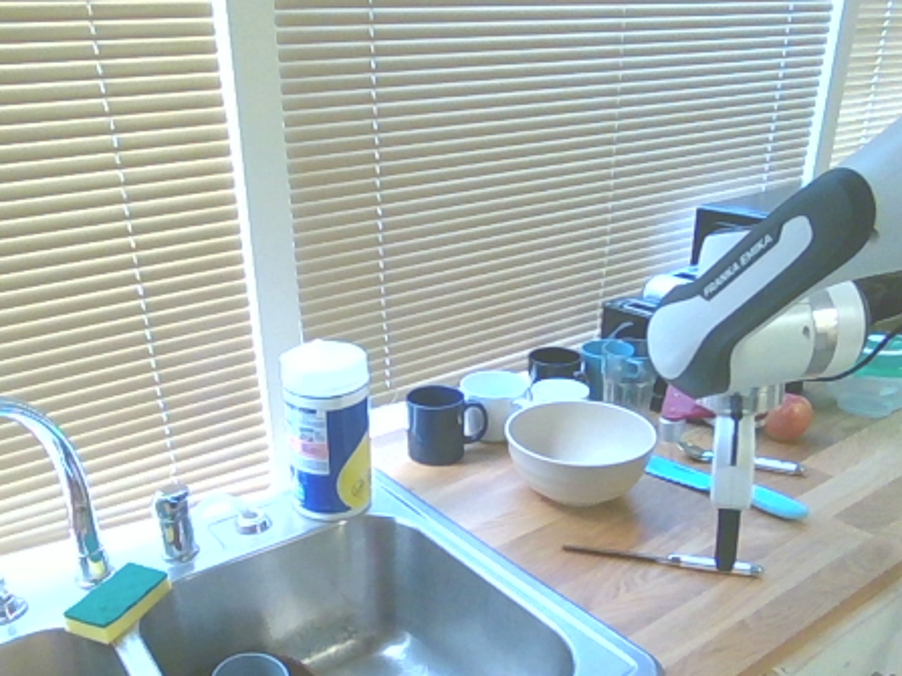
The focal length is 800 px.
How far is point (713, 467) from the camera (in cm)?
75.5
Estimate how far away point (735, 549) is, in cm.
81.8
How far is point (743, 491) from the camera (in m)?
0.75
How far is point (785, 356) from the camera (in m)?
0.66
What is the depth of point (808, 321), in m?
0.66
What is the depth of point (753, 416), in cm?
79.3
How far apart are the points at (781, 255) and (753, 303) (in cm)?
4.3
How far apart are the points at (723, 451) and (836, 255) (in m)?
0.27
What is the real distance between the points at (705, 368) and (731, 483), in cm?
15.7
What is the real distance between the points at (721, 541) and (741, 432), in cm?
13.6
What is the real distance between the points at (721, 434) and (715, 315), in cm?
17.3
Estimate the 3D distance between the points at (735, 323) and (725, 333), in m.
0.01
